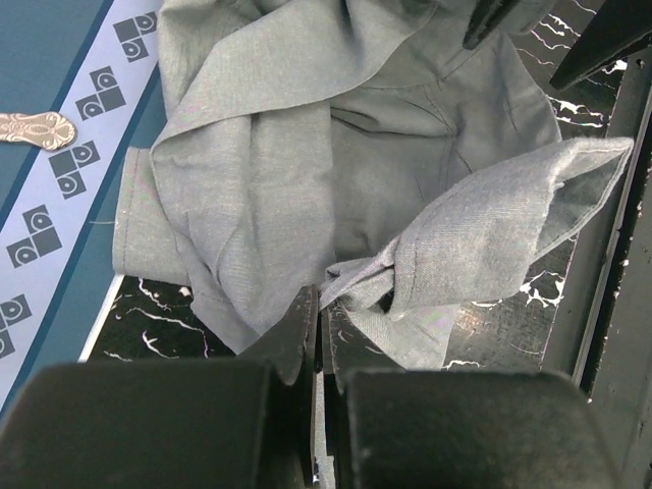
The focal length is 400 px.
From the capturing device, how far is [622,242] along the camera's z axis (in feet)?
1.024

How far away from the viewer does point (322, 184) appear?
0.808 feet

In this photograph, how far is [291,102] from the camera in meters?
0.235

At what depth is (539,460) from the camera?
30 mm

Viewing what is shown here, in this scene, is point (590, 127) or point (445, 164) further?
point (590, 127)

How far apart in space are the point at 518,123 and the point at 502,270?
19.2cm

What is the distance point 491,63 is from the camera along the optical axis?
0.925ft

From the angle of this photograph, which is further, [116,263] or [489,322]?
[489,322]

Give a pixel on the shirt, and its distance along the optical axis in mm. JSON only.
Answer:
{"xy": [307, 173], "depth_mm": 245}

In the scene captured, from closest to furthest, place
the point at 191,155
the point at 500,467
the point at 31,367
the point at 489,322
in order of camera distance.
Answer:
the point at 500,467 → the point at 191,155 → the point at 31,367 → the point at 489,322

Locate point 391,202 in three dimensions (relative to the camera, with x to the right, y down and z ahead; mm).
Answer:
(47, -33, 289)

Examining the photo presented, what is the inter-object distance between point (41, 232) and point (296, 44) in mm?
201

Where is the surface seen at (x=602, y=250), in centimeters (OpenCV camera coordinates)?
(21.6, 0.1, 30.9)

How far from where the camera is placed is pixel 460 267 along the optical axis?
12.5 centimetres

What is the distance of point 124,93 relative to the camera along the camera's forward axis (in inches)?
10.72

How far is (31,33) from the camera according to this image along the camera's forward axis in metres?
0.268

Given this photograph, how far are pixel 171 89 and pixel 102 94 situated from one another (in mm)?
87

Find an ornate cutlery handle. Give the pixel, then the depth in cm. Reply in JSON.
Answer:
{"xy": [36, 128], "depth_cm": 25.9}

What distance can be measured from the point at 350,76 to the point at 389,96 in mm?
61
